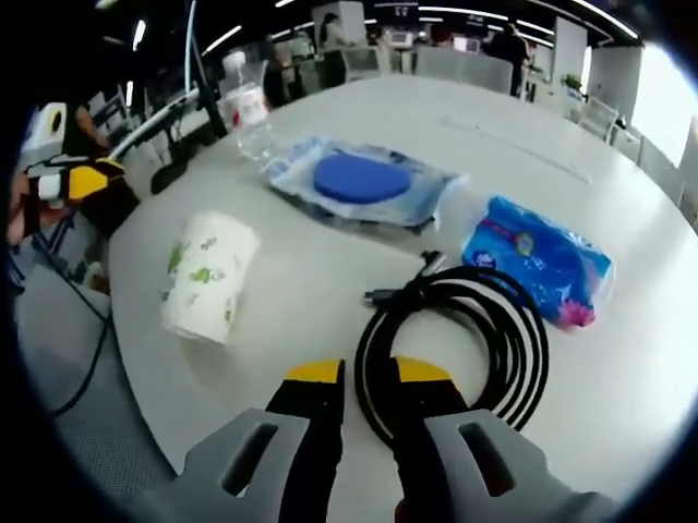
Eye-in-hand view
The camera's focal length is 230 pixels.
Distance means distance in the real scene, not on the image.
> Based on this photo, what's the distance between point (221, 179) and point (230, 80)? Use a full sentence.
The real-world distance between point (221, 179) and point (230, 80) is approximately 6.0 in.
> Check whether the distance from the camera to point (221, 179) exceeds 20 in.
nope
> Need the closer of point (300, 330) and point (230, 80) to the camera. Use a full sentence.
For point (300, 330) versus point (230, 80), closer to the camera is point (300, 330).
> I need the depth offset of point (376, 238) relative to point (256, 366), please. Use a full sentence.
The depth of point (376, 238) minus the depth of point (256, 366) comes out to 2.3 in.
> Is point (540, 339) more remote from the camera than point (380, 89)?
nope
